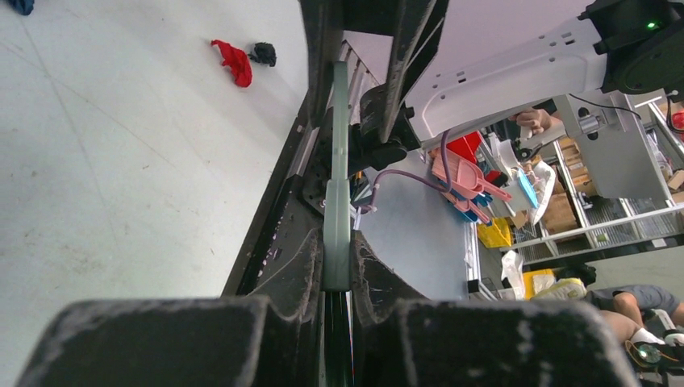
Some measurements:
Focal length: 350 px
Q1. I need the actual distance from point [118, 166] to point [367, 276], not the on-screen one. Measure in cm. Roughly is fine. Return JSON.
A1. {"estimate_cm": 28}

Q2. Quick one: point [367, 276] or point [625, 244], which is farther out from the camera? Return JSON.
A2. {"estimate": "point [625, 244]"}

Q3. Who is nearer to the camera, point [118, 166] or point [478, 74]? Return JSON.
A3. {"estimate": "point [118, 166]"}

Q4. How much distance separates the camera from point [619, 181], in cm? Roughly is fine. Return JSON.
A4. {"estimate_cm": 87}

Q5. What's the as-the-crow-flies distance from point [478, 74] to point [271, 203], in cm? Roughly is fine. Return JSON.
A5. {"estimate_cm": 27}

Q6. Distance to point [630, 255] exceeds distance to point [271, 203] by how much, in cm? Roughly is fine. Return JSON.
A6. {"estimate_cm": 305}

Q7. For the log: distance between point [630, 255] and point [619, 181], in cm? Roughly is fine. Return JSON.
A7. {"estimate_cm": 344}

